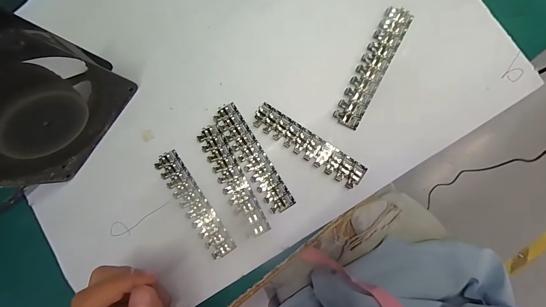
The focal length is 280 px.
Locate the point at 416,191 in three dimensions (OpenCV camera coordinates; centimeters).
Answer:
(51.8, 13.7, 99.4)

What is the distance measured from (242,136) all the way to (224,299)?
0.504 ft

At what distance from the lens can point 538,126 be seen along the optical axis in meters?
0.886

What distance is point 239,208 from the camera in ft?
0.836

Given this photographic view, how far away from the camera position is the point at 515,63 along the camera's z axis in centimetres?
22.9

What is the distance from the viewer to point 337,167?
244 mm

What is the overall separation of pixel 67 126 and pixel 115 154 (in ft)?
0.158

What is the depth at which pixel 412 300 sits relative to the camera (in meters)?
0.359

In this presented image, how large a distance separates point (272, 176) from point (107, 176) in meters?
0.170

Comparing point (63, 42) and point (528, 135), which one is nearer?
point (63, 42)

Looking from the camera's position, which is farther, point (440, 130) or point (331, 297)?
point (331, 297)

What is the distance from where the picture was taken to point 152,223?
0.891ft

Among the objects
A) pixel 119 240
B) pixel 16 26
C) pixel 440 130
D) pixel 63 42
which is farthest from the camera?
pixel 119 240

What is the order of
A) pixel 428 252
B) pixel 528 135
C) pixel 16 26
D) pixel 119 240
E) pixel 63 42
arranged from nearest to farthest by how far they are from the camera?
pixel 16 26
pixel 63 42
pixel 119 240
pixel 428 252
pixel 528 135

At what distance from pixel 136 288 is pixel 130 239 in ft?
0.258

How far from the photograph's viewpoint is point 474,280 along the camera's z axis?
1.133 ft

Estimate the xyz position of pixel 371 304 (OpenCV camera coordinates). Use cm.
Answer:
(11.9, 18.2, 33.2)

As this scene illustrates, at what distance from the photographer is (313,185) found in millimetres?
248

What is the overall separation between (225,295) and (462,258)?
29.8 cm

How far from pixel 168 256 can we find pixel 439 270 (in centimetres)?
32.3

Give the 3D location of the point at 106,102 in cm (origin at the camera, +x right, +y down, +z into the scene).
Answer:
(-16.6, -5.1, 27.3)

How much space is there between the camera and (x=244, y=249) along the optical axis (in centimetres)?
25.5

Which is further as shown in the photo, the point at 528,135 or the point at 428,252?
the point at 528,135
